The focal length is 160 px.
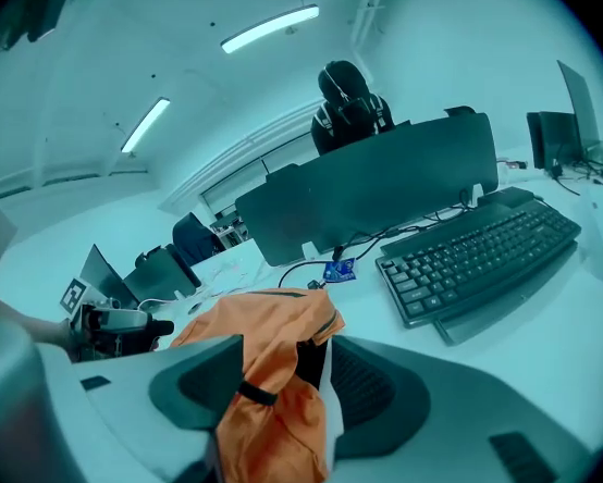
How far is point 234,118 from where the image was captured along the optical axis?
251.1 cm

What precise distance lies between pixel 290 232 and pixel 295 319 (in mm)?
308

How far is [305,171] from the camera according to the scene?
389 mm

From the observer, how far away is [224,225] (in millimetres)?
3201

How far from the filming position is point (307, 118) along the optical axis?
2573 mm

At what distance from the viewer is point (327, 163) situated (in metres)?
0.378

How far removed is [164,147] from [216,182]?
1.421 metres

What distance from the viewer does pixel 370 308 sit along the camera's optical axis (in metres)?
0.257

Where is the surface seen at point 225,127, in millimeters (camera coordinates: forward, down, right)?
(2577, -2160, -1355)

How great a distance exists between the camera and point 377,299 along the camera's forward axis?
0.875ft

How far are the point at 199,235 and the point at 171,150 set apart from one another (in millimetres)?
3085

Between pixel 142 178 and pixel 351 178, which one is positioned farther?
pixel 142 178

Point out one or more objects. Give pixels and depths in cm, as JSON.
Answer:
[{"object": "monitor", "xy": [370, 196], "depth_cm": 39.9}]

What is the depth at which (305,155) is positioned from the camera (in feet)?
10.372

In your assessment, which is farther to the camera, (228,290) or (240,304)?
(228,290)

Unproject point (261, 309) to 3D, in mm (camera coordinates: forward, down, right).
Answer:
(196, 87, -50)

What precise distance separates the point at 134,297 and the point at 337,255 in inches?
35.98

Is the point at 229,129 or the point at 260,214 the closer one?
the point at 260,214
